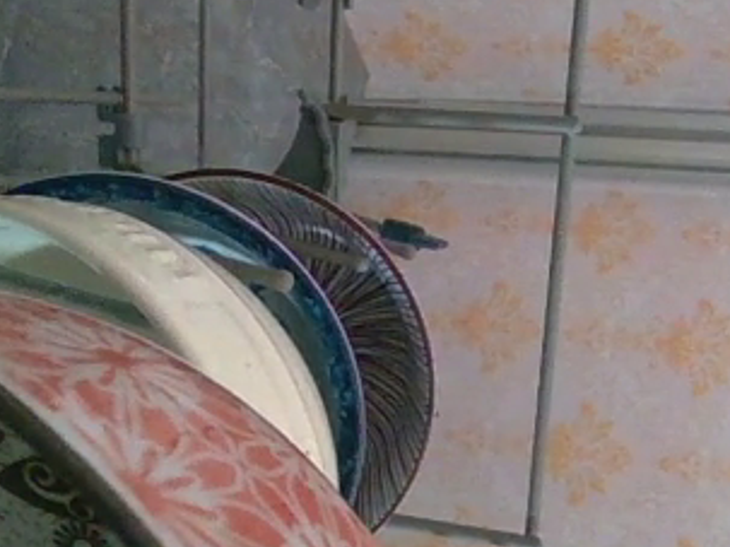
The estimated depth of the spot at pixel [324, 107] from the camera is 0.325 meters.
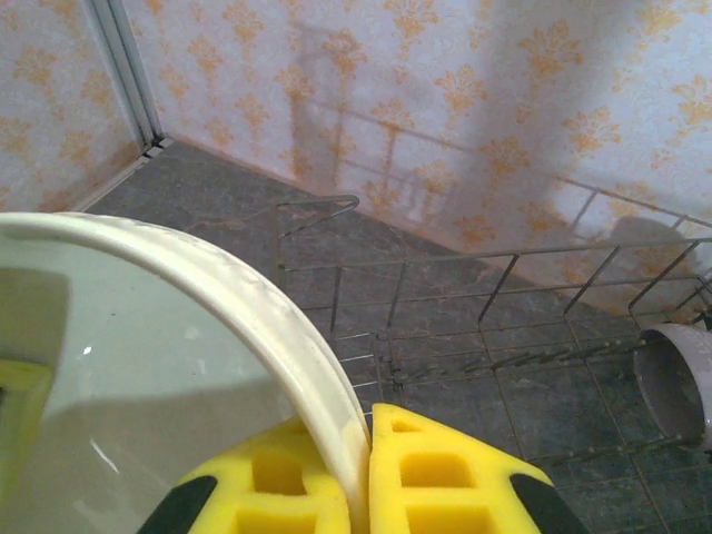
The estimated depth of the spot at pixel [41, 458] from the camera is 0.117 meters.
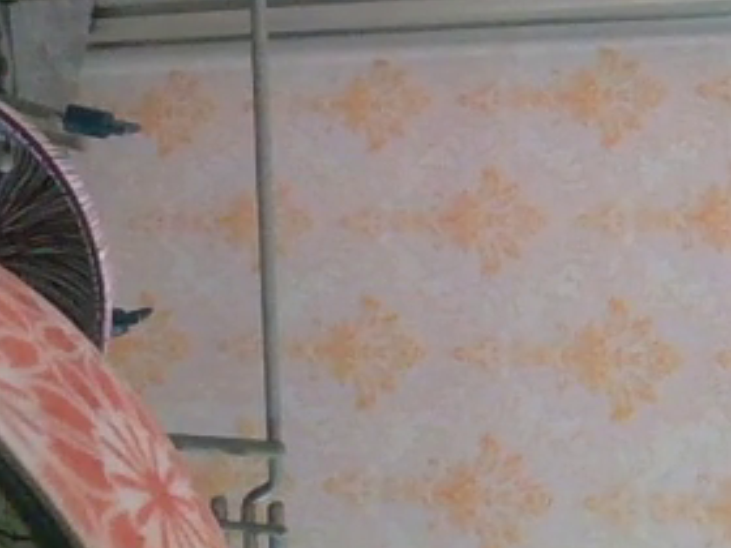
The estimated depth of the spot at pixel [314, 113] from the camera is 0.582 meters.
